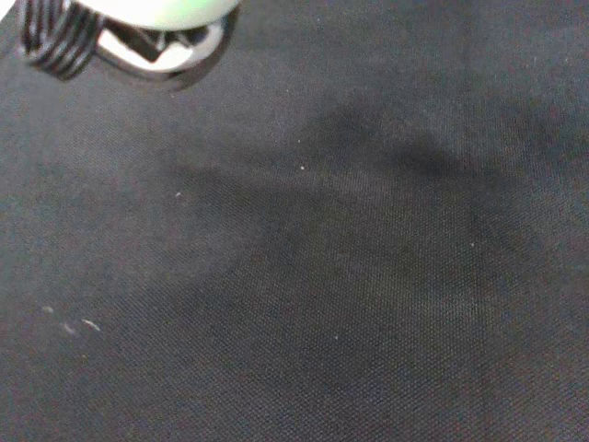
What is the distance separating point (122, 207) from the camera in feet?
0.58

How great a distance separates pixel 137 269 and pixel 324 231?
5.5cm

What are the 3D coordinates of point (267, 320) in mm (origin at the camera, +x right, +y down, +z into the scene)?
(-8, 26, 147)

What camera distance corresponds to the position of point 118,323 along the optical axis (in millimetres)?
153

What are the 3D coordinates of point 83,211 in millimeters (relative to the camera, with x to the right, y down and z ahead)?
(-68, -3, 180)

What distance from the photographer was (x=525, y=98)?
17.7cm

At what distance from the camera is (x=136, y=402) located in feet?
0.46

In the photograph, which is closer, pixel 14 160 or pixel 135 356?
pixel 135 356

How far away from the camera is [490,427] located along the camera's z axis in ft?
0.40

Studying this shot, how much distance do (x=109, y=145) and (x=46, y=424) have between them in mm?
95

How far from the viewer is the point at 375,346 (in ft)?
0.45

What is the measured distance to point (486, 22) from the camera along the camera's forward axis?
0.20 m

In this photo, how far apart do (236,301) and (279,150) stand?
0.06m

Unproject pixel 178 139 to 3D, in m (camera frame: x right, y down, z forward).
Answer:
(-0.041, -0.028, 0.193)

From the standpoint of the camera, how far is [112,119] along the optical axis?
0.20 meters

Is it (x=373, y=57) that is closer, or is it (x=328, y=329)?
(x=328, y=329)

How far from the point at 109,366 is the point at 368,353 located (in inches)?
2.63

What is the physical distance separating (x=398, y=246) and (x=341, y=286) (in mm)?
19

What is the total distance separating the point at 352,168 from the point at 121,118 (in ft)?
0.29

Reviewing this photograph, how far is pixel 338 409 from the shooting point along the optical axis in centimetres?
13.1

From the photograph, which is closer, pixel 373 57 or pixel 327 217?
pixel 327 217
